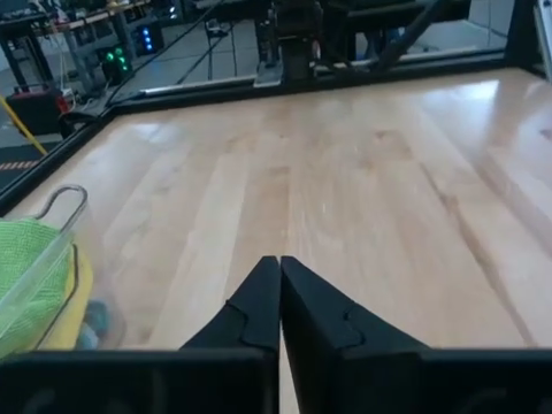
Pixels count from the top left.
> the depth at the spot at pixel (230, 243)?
0.335 meters
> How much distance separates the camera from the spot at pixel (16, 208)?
0.443 meters
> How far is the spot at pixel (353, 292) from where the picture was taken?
0.270 meters
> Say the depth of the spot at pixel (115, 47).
4.375 meters
